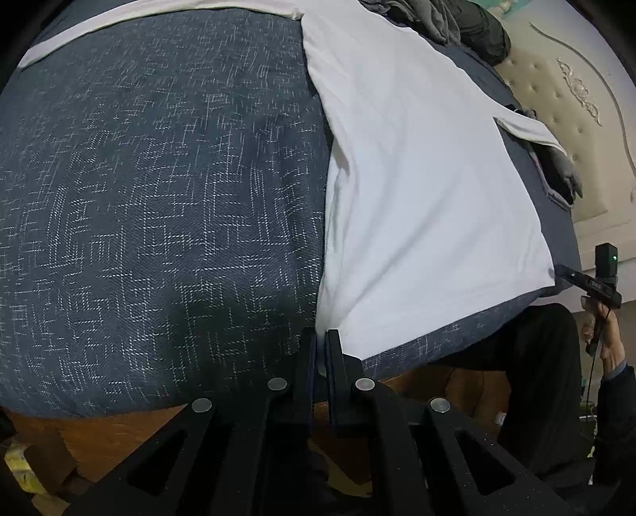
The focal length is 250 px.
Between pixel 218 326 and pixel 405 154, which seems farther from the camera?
pixel 405 154

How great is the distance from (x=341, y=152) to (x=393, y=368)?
0.500 ft

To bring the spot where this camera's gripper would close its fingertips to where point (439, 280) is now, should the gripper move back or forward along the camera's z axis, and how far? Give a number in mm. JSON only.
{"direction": "forward", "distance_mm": 43}

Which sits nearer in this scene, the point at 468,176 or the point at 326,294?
the point at 326,294

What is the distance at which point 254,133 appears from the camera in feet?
0.458

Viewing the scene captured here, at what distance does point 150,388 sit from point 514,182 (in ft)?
1.767

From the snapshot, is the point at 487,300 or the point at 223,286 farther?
the point at 487,300

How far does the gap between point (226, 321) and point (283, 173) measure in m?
0.092

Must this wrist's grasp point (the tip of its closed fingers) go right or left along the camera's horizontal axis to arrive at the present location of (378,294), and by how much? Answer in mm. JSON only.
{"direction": "right", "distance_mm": 38}

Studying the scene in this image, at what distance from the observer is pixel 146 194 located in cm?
10.8

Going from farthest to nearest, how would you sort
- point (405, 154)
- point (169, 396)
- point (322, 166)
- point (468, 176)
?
point (468, 176)
point (405, 154)
point (322, 166)
point (169, 396)

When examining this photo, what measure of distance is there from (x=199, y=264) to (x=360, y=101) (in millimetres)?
197

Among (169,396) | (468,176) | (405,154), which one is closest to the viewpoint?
(169,396)

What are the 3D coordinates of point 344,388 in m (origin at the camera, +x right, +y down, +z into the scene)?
(0.009, 0.040, 0.077)

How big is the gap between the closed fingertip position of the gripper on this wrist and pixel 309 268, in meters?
0.037

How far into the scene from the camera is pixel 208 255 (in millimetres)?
116

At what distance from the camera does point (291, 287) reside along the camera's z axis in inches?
5.22

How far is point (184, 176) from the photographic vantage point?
0.118 meters

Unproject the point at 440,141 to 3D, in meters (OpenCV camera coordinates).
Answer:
(0.139, -0.147, 0.227)

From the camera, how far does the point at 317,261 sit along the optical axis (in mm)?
139

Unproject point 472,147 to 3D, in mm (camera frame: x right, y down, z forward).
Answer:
(220, -175, 267)

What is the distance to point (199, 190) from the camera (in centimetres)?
12.0

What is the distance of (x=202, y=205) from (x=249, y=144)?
51mm

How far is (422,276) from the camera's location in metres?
0.167

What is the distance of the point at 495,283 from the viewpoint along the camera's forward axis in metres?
0.208

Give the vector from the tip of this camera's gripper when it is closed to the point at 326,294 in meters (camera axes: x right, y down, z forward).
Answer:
(0.005, -0.022, 0.005)
